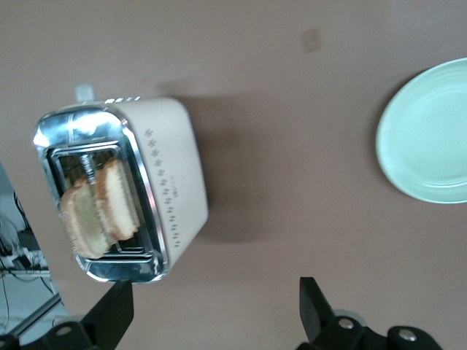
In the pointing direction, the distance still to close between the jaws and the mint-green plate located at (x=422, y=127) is 24.9 cm.
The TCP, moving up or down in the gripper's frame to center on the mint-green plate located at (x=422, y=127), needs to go 11.3 cm up.
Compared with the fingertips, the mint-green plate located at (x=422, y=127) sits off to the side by 27.7 cm right.
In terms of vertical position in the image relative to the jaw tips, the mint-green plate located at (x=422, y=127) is further up.
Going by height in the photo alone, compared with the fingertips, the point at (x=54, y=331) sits lower.
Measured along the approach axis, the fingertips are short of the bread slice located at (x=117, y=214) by 17.6 cm.
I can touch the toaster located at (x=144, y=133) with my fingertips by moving 10.1 cm left, 10.1 cm up and 19.1 cm forward.
